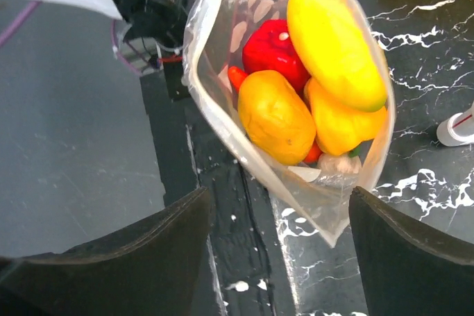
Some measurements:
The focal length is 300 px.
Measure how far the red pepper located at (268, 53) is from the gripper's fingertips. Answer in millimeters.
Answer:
168 mm
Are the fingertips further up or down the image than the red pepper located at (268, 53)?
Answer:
down
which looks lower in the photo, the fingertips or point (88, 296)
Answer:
point (88, 296)
